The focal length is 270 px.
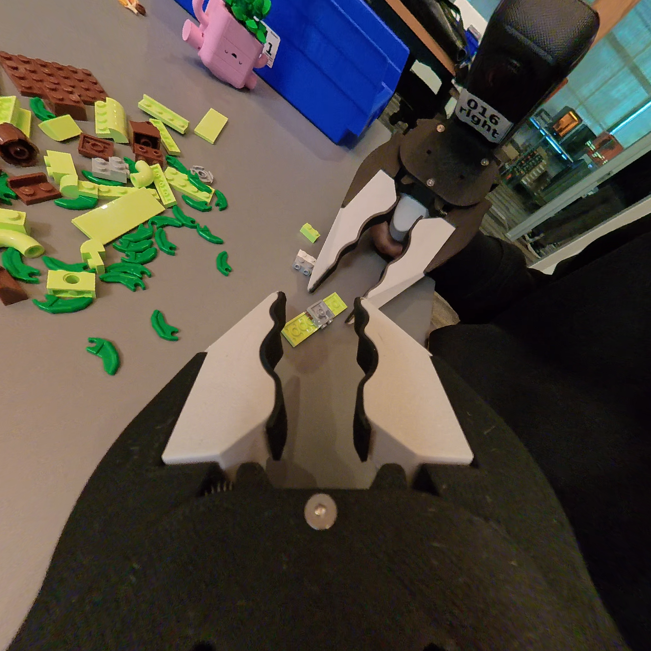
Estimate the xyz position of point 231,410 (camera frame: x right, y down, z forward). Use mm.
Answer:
(-25, 23, 74)

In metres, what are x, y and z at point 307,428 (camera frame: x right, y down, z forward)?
(-0.010, 0.061, 0.161)

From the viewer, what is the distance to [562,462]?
165mm

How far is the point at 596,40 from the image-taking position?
1.751 meters

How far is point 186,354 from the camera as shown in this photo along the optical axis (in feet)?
0.474

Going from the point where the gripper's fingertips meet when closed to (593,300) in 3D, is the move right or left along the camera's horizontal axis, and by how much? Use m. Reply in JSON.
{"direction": "right", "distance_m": 0.205}

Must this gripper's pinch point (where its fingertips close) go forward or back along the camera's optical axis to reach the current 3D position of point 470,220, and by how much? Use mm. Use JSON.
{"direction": "forward", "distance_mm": 44}

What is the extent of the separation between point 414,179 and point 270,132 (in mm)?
188

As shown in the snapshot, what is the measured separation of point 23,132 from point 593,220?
4650 mm

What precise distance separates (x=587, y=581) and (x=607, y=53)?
646.7 centimetres

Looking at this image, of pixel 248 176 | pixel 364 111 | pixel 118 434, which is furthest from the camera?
pixel 364 111

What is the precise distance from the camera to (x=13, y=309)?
11.6 cm

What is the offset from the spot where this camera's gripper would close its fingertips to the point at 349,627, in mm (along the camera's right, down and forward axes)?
(3, 57, -114)

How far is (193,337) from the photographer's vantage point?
15.0 centimetres

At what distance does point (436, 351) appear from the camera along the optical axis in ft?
0.859

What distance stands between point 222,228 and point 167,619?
201 millimetres

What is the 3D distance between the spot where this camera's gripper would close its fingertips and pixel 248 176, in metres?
0.161

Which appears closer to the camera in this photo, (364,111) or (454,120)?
(454,120)

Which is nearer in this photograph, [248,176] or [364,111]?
[248,176]

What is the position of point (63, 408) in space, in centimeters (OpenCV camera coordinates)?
(-10.5, 3.3, 11.0)

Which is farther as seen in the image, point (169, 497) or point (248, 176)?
point (248, 176)

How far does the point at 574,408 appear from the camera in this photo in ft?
0.591

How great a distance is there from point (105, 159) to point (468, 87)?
224 millimetres

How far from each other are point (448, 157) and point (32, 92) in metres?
0.266

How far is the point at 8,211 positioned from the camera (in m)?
0.122

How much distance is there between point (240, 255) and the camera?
7.65 inches

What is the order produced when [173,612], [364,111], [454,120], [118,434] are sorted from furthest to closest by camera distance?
[364,111] > [454,120] > [118,434] > [173,612]
